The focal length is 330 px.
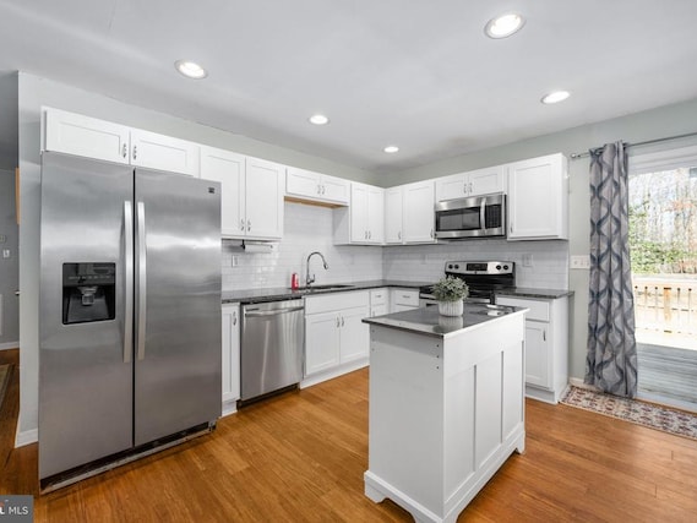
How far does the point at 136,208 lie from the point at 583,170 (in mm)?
3870

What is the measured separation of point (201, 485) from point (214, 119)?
2.86 m

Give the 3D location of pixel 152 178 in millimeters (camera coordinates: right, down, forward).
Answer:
(-1264, -536, 2117)

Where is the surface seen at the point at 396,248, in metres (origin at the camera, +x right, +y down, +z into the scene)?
(0.70, -0.20, 4.97)

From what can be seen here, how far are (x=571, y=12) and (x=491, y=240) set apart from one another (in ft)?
7.96

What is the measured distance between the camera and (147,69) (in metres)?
2.23

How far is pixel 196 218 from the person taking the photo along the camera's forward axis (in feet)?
7.55

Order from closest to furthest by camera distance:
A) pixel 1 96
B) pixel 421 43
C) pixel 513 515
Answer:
pixel 513 515
pixel 421 43
pixel 1 96

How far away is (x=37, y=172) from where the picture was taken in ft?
7.48

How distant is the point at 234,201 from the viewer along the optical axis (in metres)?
2.97

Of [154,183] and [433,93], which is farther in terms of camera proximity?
[433,93]

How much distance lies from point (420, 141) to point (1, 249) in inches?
229

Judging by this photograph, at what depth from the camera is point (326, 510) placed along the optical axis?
5.59 feet

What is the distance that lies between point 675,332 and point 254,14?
169 inches

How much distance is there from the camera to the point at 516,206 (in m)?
3.43

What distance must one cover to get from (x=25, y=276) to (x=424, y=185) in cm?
389

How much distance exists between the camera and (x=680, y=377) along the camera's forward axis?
3108 millimetres

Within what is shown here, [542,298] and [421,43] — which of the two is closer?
[421,43]

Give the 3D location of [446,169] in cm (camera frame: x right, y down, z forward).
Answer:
(128, -121, 441)

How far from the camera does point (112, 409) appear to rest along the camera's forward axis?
1.98 m

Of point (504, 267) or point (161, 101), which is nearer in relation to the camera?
point (161, 101)

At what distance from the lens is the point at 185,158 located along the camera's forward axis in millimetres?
2679

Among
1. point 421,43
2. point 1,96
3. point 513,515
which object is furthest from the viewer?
point 1,96
